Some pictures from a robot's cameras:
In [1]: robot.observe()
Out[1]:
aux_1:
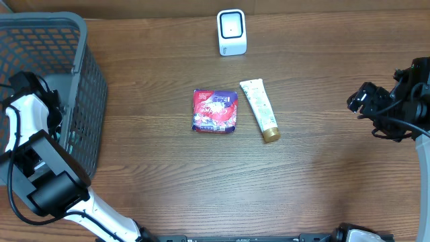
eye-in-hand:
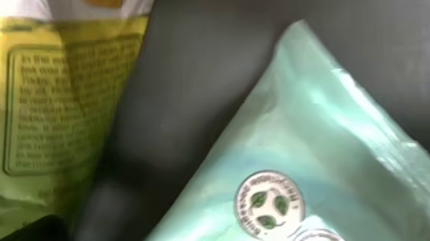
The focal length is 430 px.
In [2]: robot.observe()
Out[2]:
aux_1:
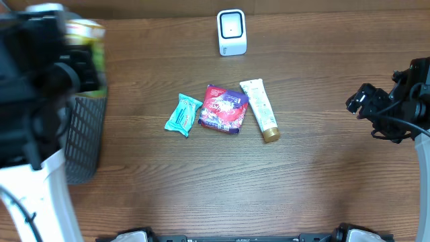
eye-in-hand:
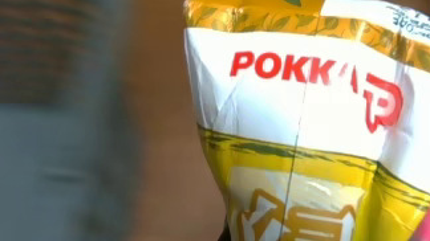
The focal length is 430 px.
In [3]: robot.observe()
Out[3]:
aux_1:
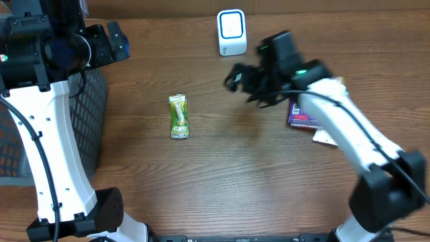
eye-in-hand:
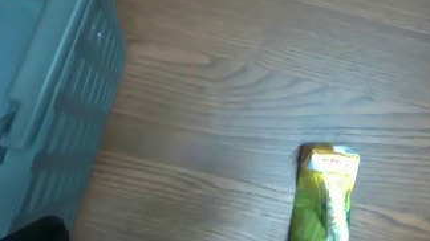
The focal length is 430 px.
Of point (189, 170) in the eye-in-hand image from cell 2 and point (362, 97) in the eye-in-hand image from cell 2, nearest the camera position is point (362, 97) in the eye-in-hand image from cell 2.
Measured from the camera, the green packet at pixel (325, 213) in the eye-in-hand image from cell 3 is 41.7 cm away.
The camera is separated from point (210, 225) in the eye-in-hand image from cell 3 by 45.7 cm.
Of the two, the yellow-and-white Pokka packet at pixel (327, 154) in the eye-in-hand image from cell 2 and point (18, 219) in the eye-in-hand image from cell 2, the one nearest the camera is the yellow-and-white Pokka packet at pixel (327, 154) in the eye-in-hand image from cell 2.
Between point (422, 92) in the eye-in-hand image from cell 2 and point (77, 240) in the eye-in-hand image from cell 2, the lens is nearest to point (422, 92) in the eye-in-hand image from cell 2.
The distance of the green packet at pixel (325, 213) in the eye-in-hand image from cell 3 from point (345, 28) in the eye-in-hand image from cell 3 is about 21.1 cm.
